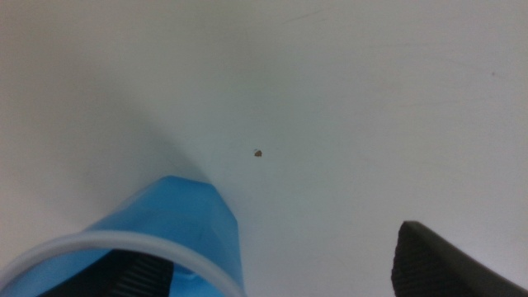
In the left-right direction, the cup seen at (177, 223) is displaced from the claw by 4.0 centimetres to the left.
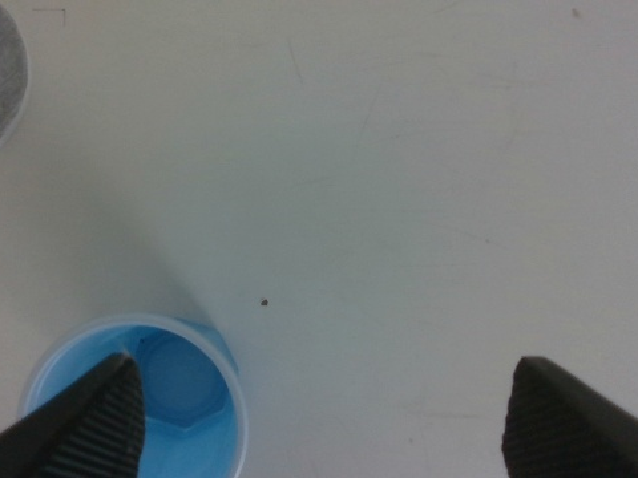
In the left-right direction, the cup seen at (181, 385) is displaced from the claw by 5.6 centimetres to the left.
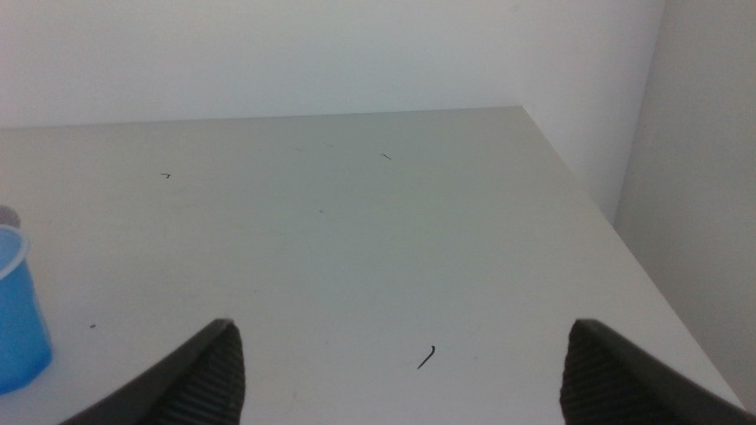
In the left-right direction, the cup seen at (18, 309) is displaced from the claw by 20.0 centimetres to the left.
